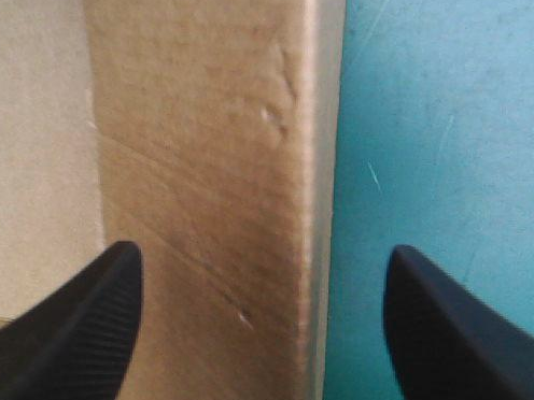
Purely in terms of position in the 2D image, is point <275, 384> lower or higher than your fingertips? In the 2D image, point <275, 384> appears lower than the fingertips.
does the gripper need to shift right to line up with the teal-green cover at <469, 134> yes
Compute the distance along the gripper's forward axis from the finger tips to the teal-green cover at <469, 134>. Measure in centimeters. 8.2 cm in the pointing direction.
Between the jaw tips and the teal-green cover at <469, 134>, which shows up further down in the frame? In the frame, the jaw tips appear further down.
